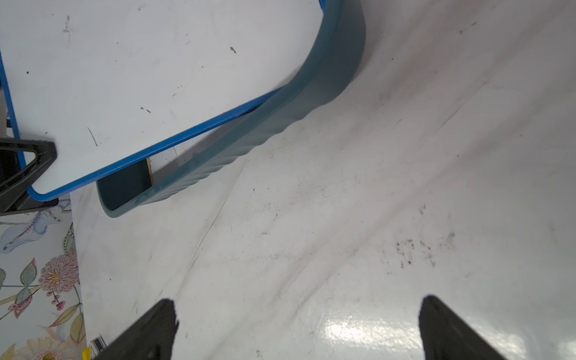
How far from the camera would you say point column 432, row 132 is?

153 mm.

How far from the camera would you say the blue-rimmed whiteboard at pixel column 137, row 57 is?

199 mm.

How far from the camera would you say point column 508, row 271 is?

133 mm.

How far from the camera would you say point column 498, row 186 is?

134 mm.

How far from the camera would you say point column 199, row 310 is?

317 mm.

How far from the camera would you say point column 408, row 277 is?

164 mm.

